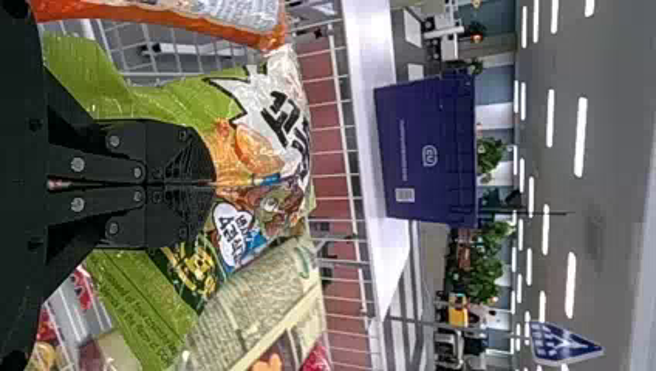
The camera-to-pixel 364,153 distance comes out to 1085 mm.
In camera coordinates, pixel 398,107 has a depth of 1150 mm.
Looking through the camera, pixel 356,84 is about 1041 mm away.
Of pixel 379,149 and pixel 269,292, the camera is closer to pixel 269,292.
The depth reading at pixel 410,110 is 1133 mm.
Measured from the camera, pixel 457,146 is 1098 mm away.
